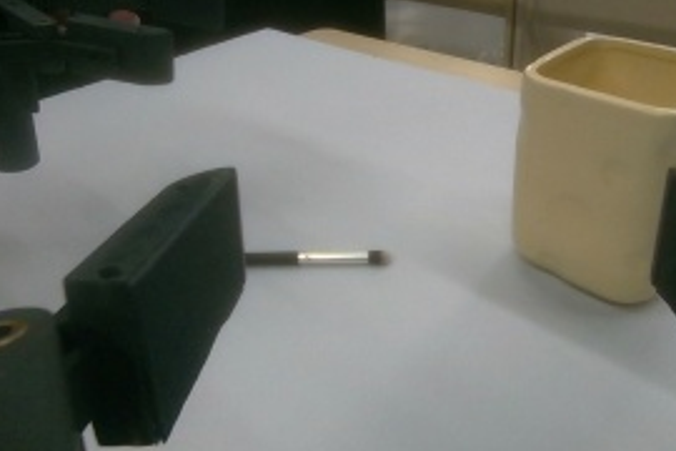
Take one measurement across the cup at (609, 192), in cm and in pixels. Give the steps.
Actual size ~ 13.3 cm
Edges: (589, 292), (639, 44)
Size in pixels = sqrt((639 - 589)**2 + (292 - 44)**2) = 253 px
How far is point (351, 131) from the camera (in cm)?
45.7
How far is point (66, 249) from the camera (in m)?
0.33
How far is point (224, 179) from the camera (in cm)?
9.3
